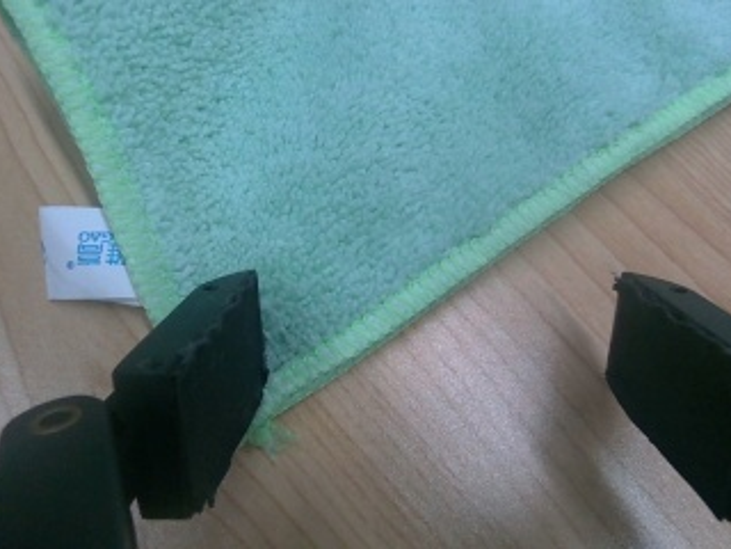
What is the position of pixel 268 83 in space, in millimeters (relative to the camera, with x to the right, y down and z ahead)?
(-24, -48, 127)

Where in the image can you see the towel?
(391, 138)

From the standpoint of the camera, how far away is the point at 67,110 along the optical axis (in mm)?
119

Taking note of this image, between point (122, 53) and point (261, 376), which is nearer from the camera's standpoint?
point (261, 376)

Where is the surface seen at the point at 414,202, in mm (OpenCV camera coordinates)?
(12, -17, 115)

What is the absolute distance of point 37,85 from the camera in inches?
5.48

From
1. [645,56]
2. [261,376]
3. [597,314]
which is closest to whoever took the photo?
[261,376]

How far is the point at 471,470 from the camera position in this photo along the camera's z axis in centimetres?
9.8

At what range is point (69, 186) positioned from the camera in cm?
12.5

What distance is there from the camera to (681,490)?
95 millimetres

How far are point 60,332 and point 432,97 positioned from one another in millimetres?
102

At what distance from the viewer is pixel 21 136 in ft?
0.433

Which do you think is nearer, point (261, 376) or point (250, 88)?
point (261, 376)

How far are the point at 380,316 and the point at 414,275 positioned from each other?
1.2cm

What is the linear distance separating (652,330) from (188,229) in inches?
3.61

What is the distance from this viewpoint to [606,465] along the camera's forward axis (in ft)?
0.319

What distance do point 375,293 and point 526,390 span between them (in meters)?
0.038

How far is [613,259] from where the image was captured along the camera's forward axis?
0.115m
